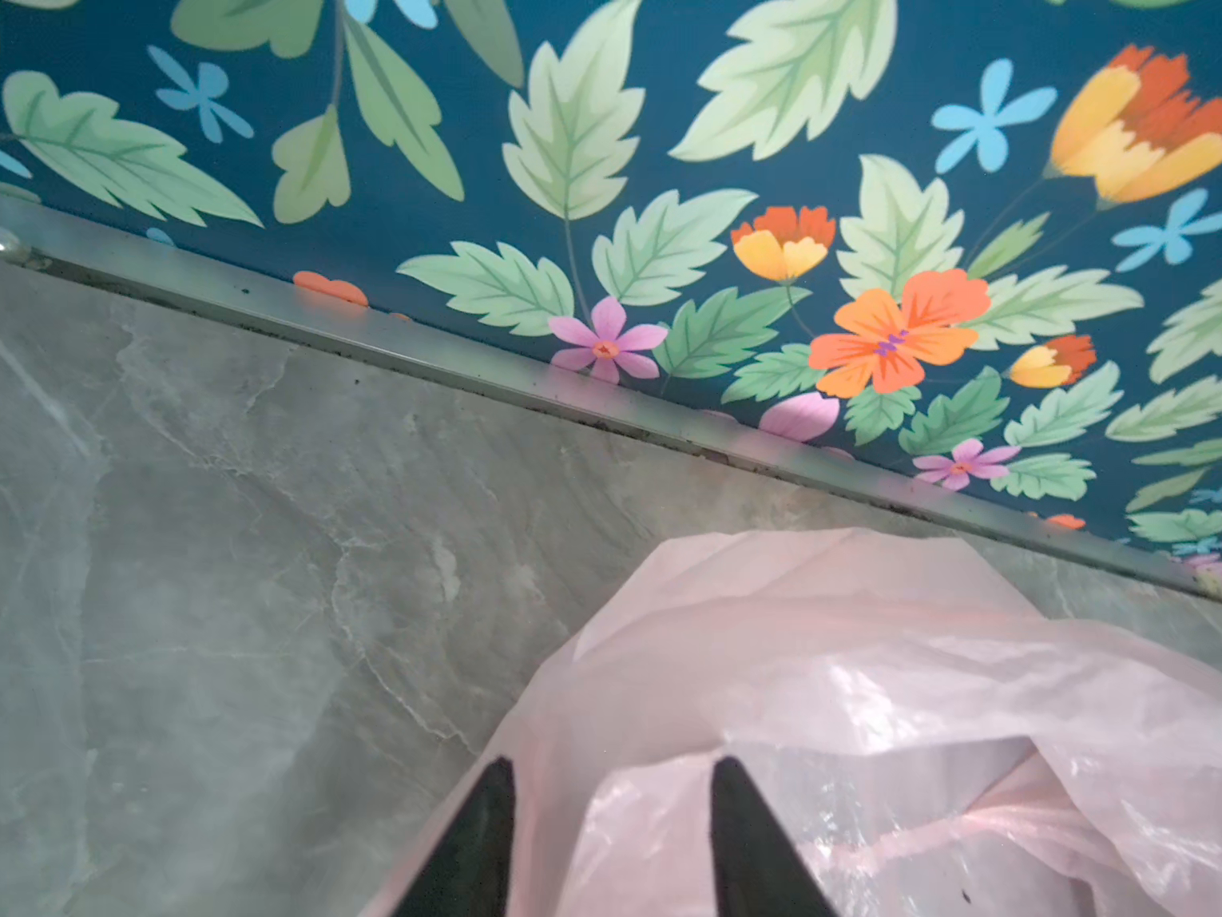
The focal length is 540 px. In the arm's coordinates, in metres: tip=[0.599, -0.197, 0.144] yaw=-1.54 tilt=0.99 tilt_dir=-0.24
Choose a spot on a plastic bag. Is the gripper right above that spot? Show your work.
Plastic bag: at (943, 810)
Going straight down, the gripper lands at: (489, 784)
Offset right in the image ≈ 0.219 m
Offset up in the image ≈ -0.015 m
Image right, in the arm's axes = (cos(yaw), sin(yaw)) = (cos(-1.54), sin(-1.54)) = (0.031, -1.000)
Image up, in the arm's axes = (-sin(yaw), cos(yaw)) = (1.000, 0.031)
Move = offset right × image right + offset up × image up = 0.219 × (0.031, -1.000) + (-0.015) × (1.000, 0.031) = (-0.008, -0.219) m
New position = tip + move = (0.599, -0.197) + (-0.008, -0.219) = (0.591, -0.416) m
Length of the move = √((-0.008)² + (-0.219)²) = 0.219 m
Lined up (within 0.02 m)? 0.219 ≥ 0.02, so no
